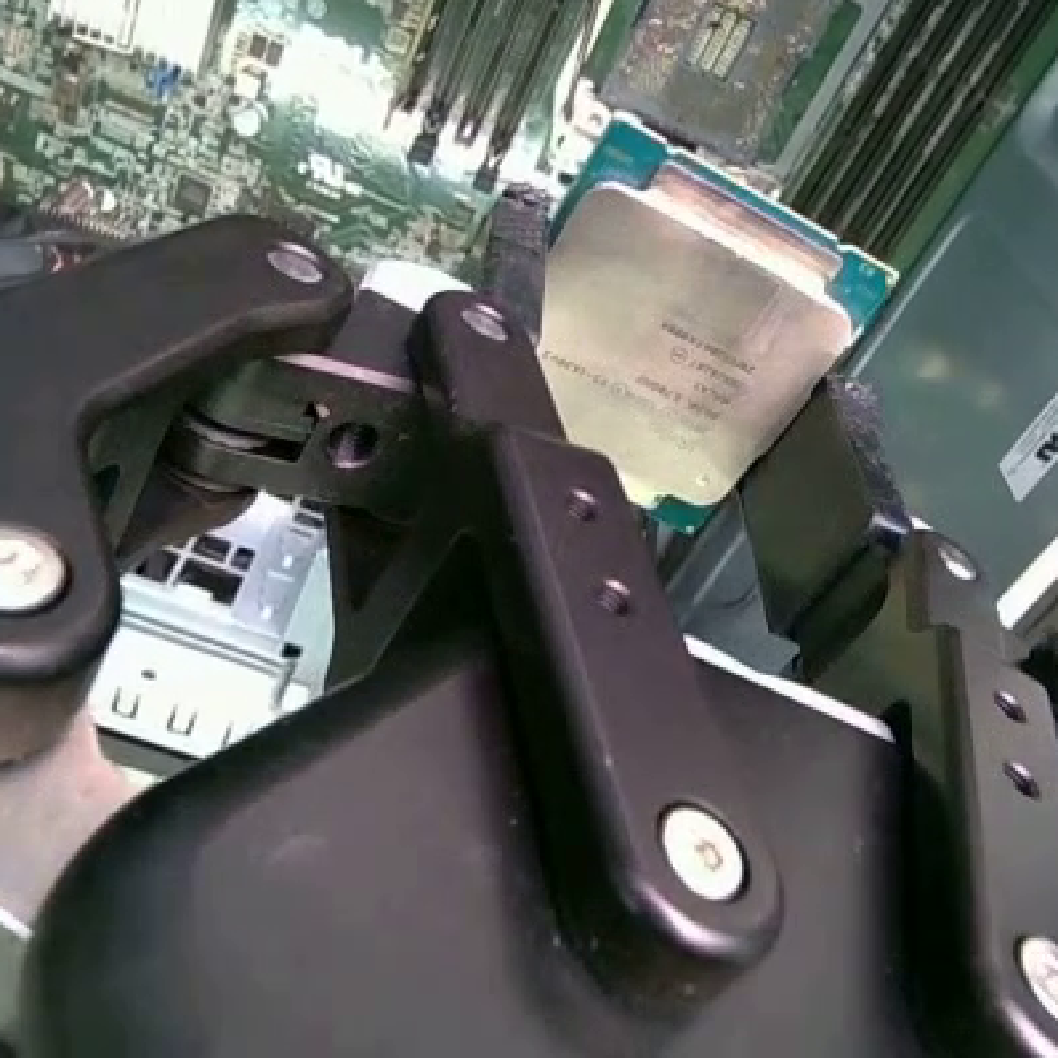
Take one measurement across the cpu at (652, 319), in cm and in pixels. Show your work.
Physical span ≈ 4.2 cm
Edge pixels: (545, 255), (800, 408)
Span in pixels = sqrt((800 - 545)^2 + (408 - 255)^2) = 297 px
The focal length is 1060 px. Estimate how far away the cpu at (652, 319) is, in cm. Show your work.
Distance = focal length * physical span / span in pixels = 1060 * 4.2 / 297 = 15.0 cm
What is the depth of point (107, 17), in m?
0.302
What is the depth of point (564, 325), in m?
0.142
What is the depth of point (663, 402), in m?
0.148
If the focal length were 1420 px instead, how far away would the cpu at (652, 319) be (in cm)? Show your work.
Distance = focal length * physical span / span in pixels = 1420 * 4.2 / 297 = 20.1 cm
